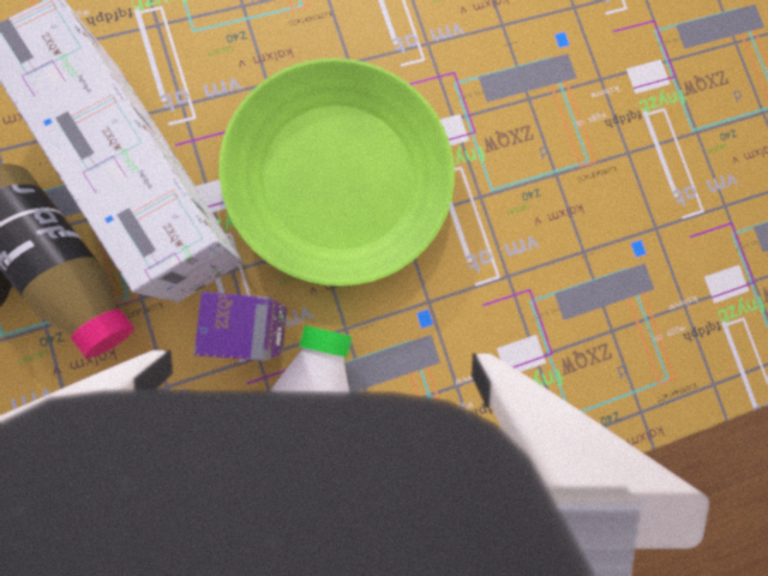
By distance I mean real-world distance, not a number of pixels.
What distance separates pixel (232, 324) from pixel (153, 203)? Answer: Approx. 3.0 inches.
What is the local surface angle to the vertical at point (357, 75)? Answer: Approx. 57°.
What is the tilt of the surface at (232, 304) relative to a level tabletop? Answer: Approx. 0°.
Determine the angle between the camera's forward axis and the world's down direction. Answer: Approx. 8°.
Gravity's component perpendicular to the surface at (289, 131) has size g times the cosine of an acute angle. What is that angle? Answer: Approx. 2°.
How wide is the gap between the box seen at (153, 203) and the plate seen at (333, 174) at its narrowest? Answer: Approx. 0.3 inches.
